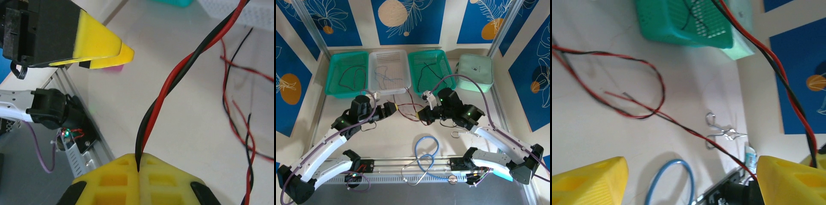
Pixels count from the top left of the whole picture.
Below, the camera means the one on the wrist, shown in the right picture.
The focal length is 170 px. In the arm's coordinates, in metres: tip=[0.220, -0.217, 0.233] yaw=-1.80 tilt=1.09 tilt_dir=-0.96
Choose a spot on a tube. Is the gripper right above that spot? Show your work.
Tube: pixel (676, 161)
Spot straight below the gripper: (566, 156)
Error right in the image ~ 0.208 m
Error up in the image ~ -0.016 m
Image right, in the arm's axes = (cos(yaw), sin(yaw)) = (cos(-1.80), sin(-1.80)) = (-0.227, -0.974)
Image up, in the arm's axes = (-sin(yaw), cos(yaw)) = (0.974, -0.227)
Move = error right * image right + error up * image up = 0.208 * (-0.227, -0.974) + (-0.016) * (0.974, -0.227) = (-0.063, -0.199) m
Target = tip + move = (0.220, -0.217) + (-0.063, -0.199) = (0.157, -0.416) m
Length of the move = sqrt((-0.063)**2 + (-0.199)**2) = 0.209 m
Lined up (within 0.02 m)? 0.209 >= 0.02, so no
